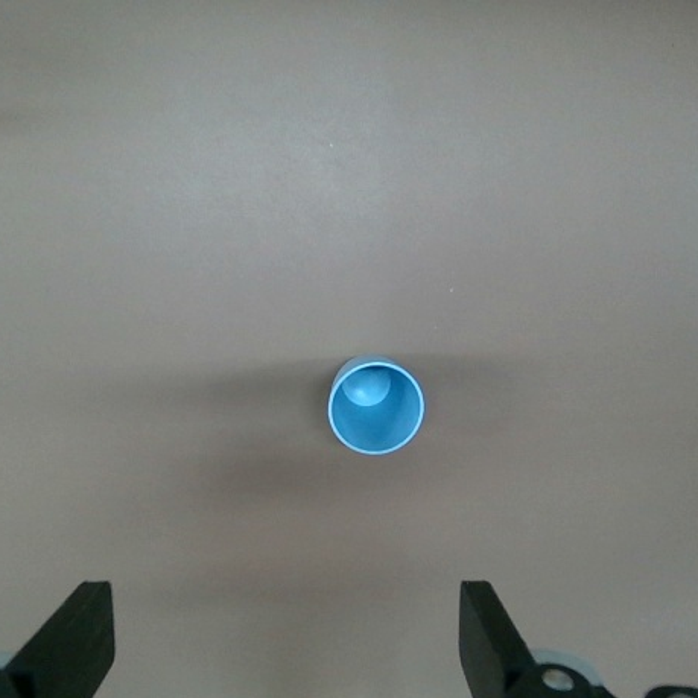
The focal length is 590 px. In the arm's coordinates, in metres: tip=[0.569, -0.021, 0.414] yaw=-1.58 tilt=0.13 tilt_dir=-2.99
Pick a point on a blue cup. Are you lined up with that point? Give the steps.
Blue cup: pixel (376, 403)
Where the gripper would land: (305, 344)
Offset right in the picture ~ 0.068 m
Offset up in the picture ~ -0.058 m
Picture right, in the arm's axes = (cos(yaw), sin(yaw)) = (cos(-1.58), sin(-1.58)) = (-0.009, -1.000)
Picture up, in the arm's axes = (-sin(yaw), cos(yaw)) = (1.000, -0.009)
Move = offset right * picture right + offset up * picture up = 0.068 * (-0.009, -1.000) + (-0.058) * (1.000, -0.009) = (-0.059, -0.067) m
New position = tip + move = (0.569, -0.021) + (-0.059, -0.067) = (0.510, -0.088) m
Length of the move = sqrt((-0.059)**2 + (-0.067)**2) = 0.089 m
Lined up (within 0.02 m)? 0.089 >= 0.02, so no
